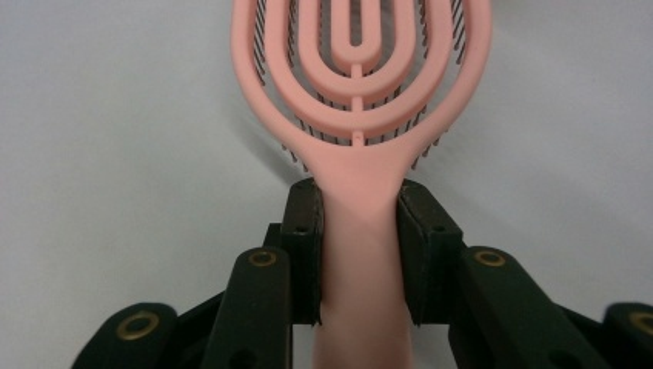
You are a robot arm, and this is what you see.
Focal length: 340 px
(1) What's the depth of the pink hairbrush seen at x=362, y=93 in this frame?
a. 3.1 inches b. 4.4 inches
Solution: a. 3.1 inches
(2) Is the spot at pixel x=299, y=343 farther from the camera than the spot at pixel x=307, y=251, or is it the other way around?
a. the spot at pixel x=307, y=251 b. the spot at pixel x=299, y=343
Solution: b. the spot at pixel x=299, y=343
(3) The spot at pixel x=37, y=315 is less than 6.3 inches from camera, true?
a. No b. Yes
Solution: b. Yes
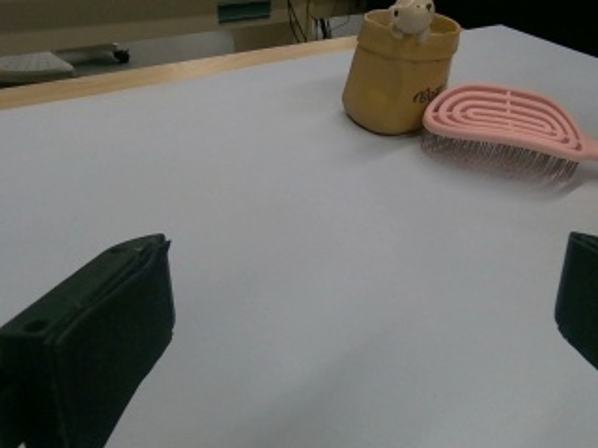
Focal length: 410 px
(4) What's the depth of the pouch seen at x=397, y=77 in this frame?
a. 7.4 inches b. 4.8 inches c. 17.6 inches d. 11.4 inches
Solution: d. 11.4 inches
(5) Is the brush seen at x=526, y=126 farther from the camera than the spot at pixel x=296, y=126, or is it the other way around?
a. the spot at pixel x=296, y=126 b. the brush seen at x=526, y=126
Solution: a. the spot at pixel x=296, y=126
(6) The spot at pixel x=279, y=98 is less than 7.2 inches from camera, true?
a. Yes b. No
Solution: b. No
